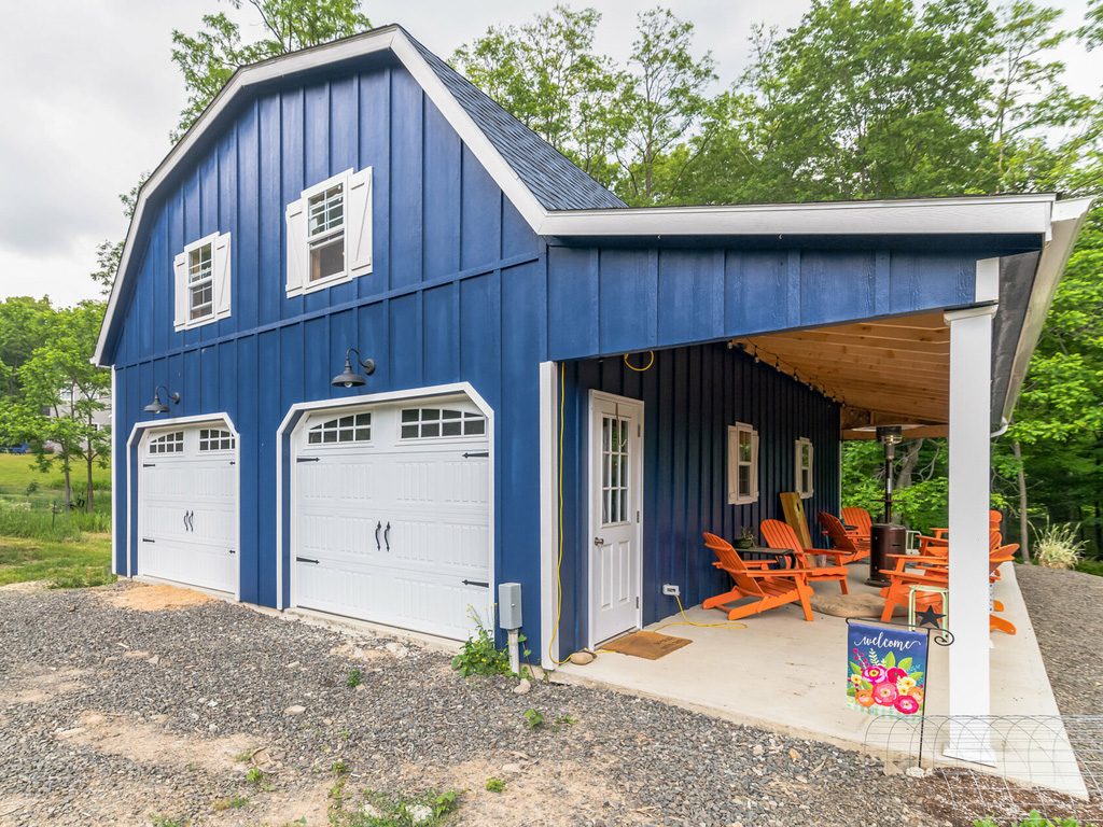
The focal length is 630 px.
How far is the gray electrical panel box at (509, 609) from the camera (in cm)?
458.2
